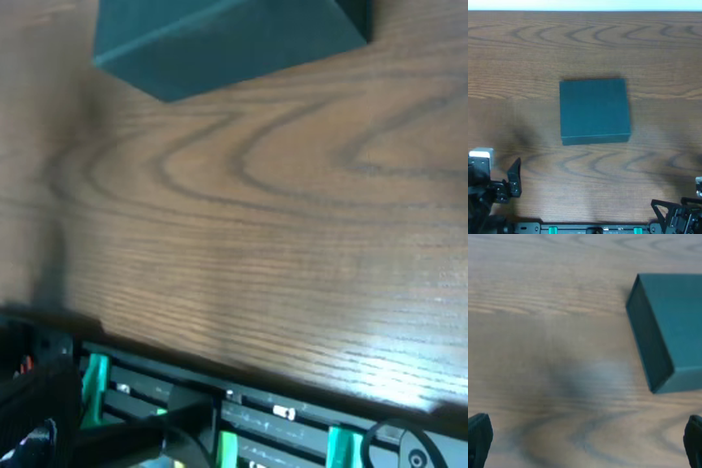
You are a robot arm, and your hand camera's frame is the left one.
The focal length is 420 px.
distance left right from fingers to the mounting rail located at column 284, row 409, in mm? No need to be exact. -> Right by 2 millimetres.
Along the approach direction, how far is the mounting rail located at column 284, row 409 past the fingertips, in mm? No need to be exact. -> 127 millimetres.
Give the vertical distance between the gripper's pointing direction and the mounting rail located at column 284, row 409 in the hand-mounted camera view. Report lengths in mm. No need to be exact. -> Down by 145 millimetres.
